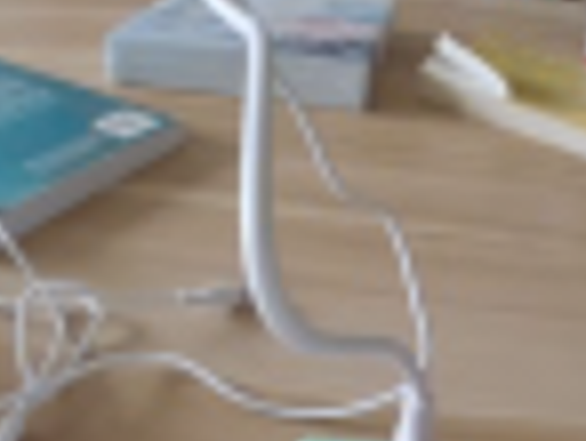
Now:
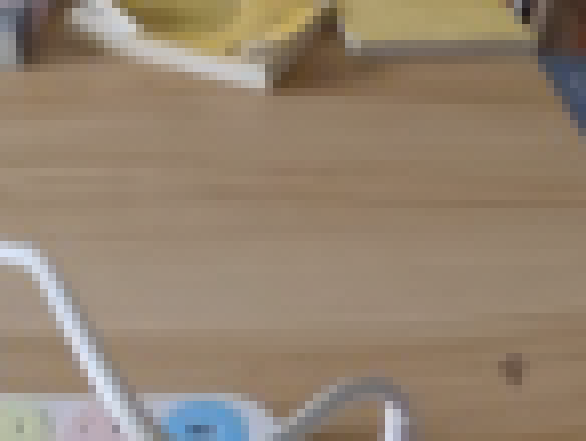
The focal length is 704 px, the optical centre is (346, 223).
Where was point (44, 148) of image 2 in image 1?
[420, 200]
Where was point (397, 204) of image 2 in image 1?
out of view
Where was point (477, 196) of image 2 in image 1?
out of view
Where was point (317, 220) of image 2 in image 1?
out of view
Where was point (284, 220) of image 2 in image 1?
out of view
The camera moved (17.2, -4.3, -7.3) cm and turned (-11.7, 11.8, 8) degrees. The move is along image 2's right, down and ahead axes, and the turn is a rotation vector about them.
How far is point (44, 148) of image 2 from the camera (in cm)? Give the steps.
Same point in image 1: (420, 200)
Lens distortion: too large to triangulate
Estimated depth ≈ 47.9 cm
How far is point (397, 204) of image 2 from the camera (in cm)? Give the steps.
Same point in image 1: out of view, so can't triangulate
Estimated depth ≈ 46.6 cm
